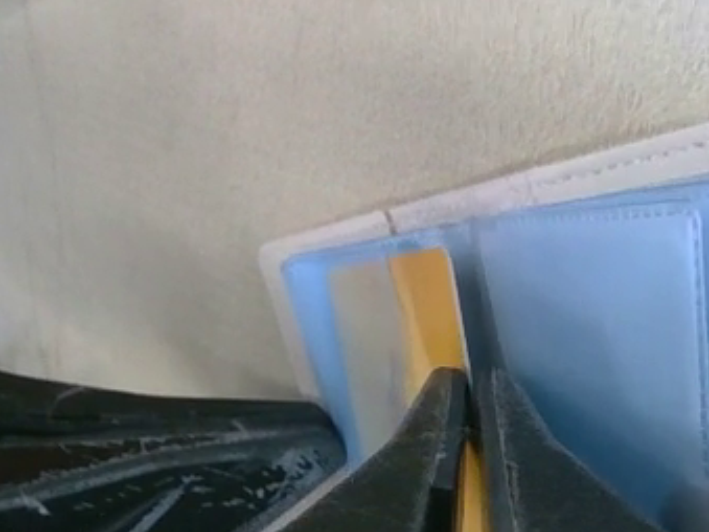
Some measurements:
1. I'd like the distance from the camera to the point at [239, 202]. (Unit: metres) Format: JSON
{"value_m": 0.234}
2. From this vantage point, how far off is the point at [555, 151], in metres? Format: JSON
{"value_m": 0.143}
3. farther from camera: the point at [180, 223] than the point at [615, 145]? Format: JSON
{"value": true}
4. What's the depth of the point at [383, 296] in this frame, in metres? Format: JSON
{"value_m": 0.185}
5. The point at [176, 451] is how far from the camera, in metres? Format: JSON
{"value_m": 0.192}
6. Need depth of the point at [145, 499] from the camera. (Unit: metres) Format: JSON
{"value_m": 0.192}
